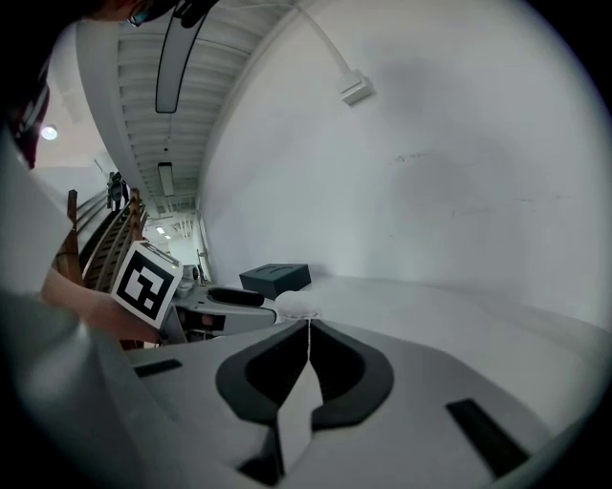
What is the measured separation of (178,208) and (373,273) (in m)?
4.177

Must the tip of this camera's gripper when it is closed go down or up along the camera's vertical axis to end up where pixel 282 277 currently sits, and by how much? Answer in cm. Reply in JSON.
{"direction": "down", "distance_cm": 3.7}

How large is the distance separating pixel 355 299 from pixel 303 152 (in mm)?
536

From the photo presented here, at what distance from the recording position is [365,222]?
401mm

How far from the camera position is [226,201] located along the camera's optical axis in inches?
47.31

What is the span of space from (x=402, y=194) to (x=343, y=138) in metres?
0.249

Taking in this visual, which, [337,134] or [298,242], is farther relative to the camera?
[298,242]

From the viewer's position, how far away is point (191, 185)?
7.946 ft

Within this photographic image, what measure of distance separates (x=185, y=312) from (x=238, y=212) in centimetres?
105.1

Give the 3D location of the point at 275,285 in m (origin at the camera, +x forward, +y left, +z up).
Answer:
(0.385, 0.090, -0.108)

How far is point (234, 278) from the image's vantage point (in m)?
1.479

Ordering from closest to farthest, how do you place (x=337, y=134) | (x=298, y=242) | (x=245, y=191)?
(x=337, y=134) → (x=298, y=242) → (x=245, y=191)

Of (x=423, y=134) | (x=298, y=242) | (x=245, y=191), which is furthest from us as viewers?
(x=245, y=191)

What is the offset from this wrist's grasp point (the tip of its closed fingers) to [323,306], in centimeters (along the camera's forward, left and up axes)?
(22.7, -4.3, -9.2)

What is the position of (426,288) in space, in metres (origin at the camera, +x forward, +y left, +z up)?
(0.281, -0.283, -0.103)

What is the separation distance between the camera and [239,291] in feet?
0.737

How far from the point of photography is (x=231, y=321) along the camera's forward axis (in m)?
0.139

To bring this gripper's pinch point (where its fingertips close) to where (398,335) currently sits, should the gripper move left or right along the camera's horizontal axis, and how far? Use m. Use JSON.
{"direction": "right", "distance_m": 0.150}

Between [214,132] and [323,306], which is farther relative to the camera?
[214,132]

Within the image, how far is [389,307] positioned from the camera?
266 millimetres

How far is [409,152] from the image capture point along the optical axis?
0.900 ft

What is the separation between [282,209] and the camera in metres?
0.651

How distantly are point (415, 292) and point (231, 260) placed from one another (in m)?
1.529

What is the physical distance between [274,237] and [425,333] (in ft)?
2.292

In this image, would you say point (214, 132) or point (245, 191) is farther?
point (214, 132)

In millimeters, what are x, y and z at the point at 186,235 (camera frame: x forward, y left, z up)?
(3357, 3434, 305)

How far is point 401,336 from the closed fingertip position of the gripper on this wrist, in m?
0.194
